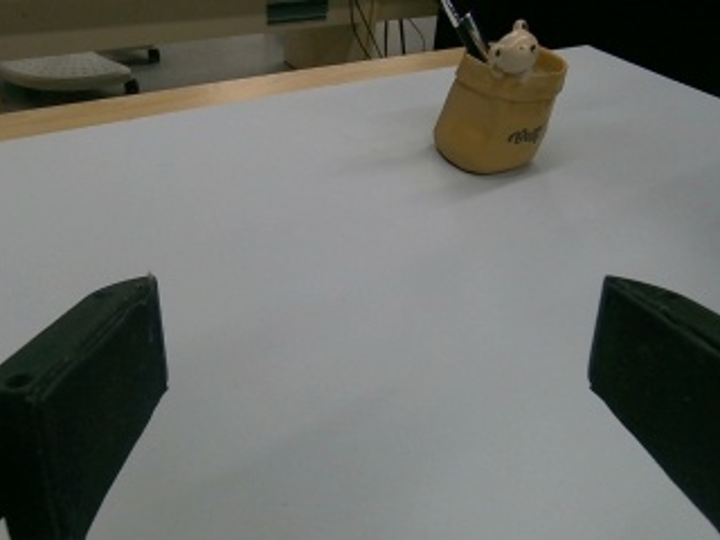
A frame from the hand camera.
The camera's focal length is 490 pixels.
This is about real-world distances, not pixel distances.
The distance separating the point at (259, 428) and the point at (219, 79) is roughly 2.030 metres.
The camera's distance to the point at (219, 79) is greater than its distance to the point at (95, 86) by 0.314 metres.
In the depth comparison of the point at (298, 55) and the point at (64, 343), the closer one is the point at (64, 343).
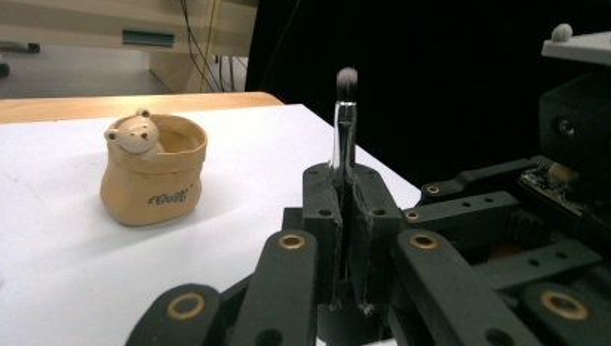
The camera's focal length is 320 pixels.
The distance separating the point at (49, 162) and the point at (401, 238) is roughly 0.363 metres.
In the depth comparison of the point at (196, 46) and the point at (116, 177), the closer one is the point at (116, 177).
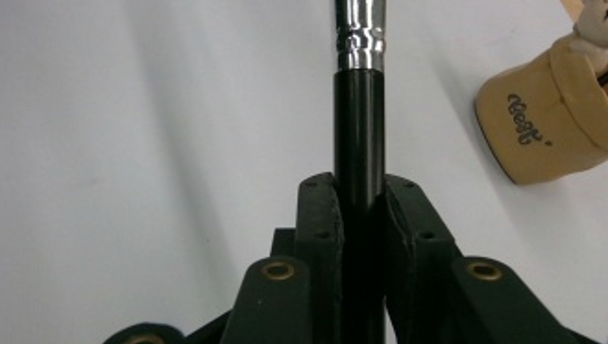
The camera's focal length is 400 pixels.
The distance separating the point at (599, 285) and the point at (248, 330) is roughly 0.288 metres.
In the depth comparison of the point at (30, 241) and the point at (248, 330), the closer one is the point at (248, 330).
